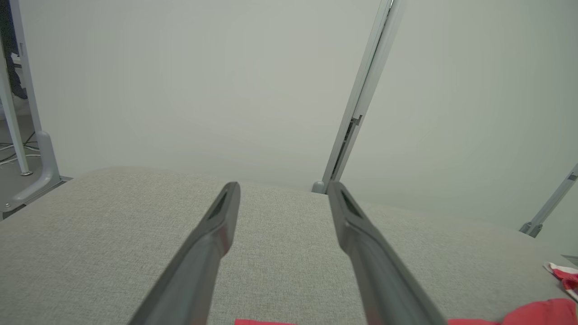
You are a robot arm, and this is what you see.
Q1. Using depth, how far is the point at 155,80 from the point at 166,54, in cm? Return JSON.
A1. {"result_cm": 8.2}

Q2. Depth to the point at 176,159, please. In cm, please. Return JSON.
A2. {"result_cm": 71.9}

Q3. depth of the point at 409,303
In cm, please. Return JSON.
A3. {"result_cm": 5.3}

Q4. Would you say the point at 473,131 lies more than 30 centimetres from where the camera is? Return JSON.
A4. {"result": true}

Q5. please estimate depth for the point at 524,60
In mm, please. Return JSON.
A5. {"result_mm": 582}

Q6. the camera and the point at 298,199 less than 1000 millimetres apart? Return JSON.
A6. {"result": true}

